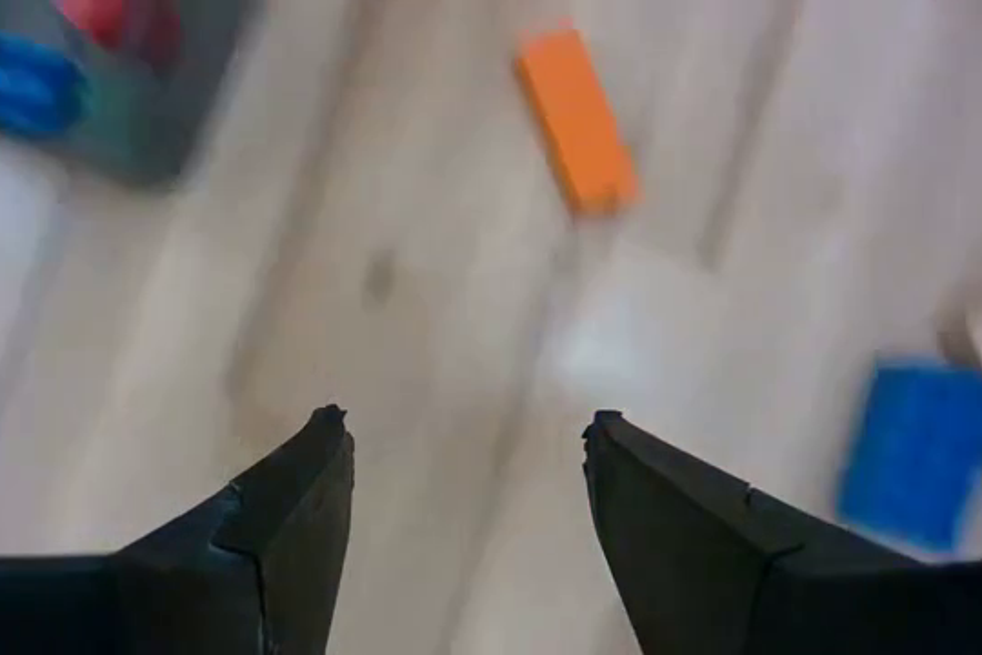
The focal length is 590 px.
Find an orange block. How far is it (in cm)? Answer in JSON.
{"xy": [561, 80], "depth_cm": 23.0}
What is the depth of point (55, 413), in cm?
24.7
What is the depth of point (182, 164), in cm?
24.3
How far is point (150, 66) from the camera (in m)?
0.226
